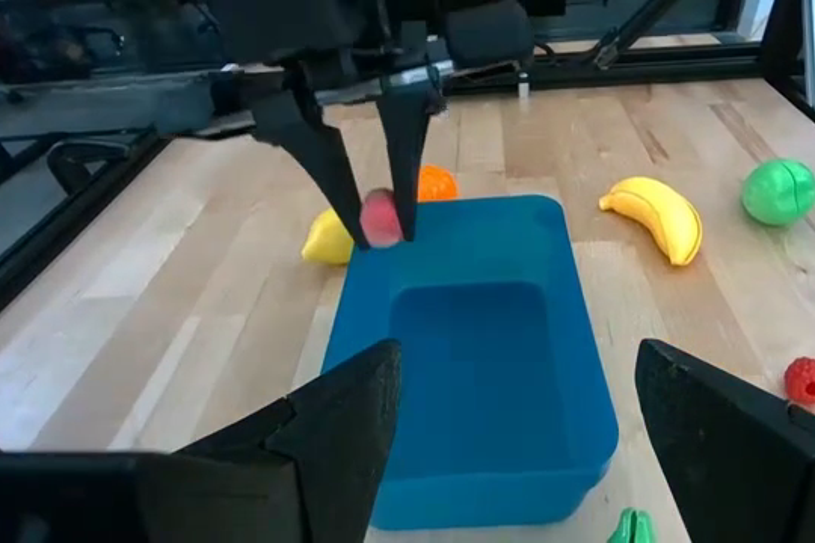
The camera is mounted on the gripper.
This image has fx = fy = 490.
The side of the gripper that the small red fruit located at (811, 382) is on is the right.
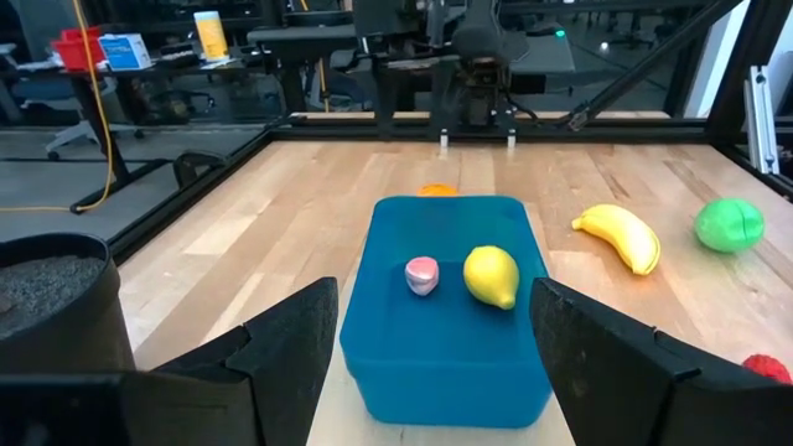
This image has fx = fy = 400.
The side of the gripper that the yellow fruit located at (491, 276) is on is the right.
